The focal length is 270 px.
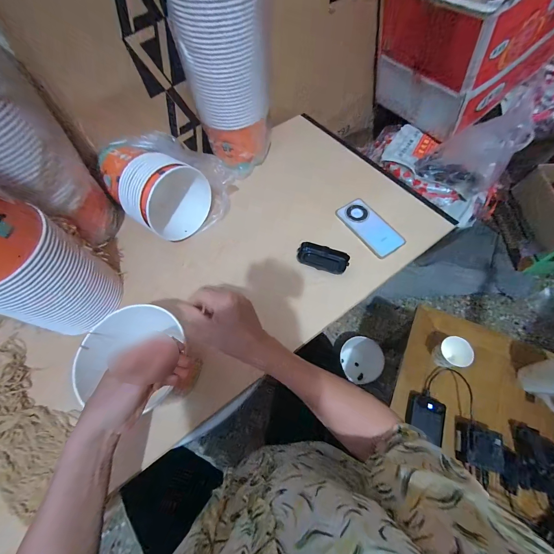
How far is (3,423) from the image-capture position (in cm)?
46.6

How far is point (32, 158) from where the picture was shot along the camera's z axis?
1.506 ft

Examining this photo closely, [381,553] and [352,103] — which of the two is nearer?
[381,553]

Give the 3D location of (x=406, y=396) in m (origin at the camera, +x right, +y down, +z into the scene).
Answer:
(0.312, 0.287, 0.646)

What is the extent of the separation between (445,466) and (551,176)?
1480 mm

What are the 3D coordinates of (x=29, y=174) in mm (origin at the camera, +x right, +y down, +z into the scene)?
(-418, -174, 454)

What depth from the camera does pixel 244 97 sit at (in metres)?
0.626

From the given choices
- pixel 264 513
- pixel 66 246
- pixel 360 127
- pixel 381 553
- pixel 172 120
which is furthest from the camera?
pixel 360 127

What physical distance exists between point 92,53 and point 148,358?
0.764 metres

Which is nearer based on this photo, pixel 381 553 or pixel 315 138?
pixel 381 553

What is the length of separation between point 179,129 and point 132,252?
0.363 metres

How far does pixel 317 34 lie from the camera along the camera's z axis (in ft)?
2.811

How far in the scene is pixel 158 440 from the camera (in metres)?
0.457

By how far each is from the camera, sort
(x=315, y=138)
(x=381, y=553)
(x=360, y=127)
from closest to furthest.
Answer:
(x=381, y=553) < (x=315, y=138) < (x=360, y=127)

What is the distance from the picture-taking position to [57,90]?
56.4 centimetres

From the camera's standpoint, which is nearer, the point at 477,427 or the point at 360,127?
the point at 477,427

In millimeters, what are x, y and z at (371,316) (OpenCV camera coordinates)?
(425, 177, 1212)

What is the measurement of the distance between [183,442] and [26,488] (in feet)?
0.782

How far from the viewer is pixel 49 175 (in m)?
0.483

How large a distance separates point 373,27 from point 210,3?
685 millimetres

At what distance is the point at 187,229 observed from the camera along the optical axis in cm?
65.1

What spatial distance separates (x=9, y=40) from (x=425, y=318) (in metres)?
1.035

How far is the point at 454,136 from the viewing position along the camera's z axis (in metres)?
0.901
